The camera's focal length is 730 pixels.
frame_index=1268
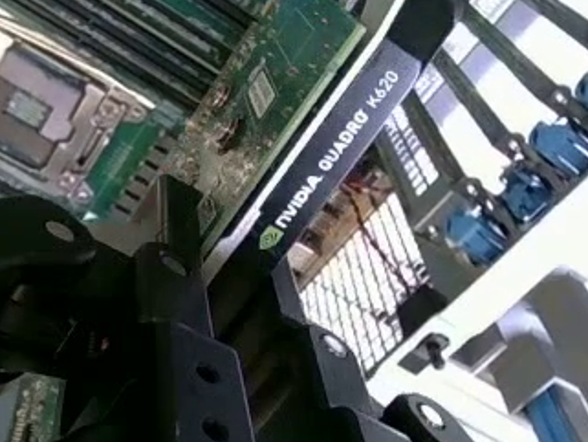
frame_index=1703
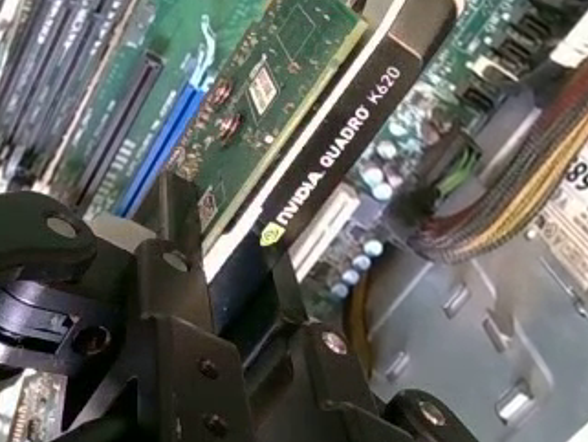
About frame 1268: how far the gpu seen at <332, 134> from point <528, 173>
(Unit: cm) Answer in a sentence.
I'd say 15.8 centimeters.
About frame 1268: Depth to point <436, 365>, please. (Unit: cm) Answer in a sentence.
Its depth is about 25.8 centimeters.
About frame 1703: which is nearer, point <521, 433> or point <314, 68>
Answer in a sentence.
Point <314, 68> is nearer.
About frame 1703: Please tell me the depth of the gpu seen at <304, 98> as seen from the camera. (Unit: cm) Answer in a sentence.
The camera is 13.0 centimeters from the gpu seen at <304, 98>.
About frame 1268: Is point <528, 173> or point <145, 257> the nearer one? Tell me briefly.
Point <145, 257>.
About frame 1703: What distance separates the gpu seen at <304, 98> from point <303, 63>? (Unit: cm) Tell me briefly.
Straight line: 1.1 centimeters.
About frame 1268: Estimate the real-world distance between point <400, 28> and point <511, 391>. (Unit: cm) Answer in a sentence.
It's about 38.6 centimeters.
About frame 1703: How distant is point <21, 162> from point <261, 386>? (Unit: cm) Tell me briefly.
Looks like 21.6 centimeters.
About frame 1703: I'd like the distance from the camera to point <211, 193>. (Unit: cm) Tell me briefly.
Somewhere near 14.4 centimeters.
